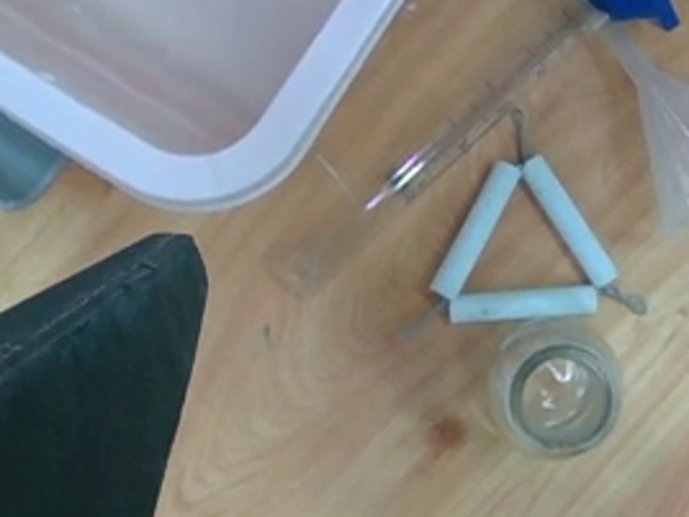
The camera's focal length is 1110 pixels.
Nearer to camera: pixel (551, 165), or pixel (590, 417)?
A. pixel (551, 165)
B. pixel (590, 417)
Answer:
B
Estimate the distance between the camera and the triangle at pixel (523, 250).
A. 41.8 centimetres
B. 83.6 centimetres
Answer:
A
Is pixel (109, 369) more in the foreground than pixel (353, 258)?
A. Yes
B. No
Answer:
A
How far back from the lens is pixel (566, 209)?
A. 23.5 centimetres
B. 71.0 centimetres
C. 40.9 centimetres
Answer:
C
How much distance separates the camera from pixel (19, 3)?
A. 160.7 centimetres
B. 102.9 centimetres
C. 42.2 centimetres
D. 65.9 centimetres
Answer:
C
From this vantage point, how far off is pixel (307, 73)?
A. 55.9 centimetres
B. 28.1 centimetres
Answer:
B
